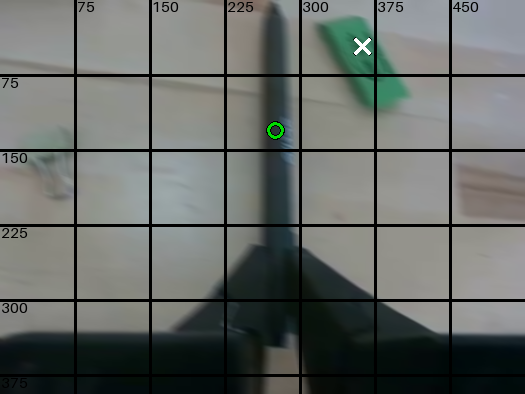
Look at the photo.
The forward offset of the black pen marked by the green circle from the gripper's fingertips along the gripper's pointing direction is 4cm.
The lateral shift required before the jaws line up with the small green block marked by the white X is 4cm right.
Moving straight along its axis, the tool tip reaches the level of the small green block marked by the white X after 7cm.
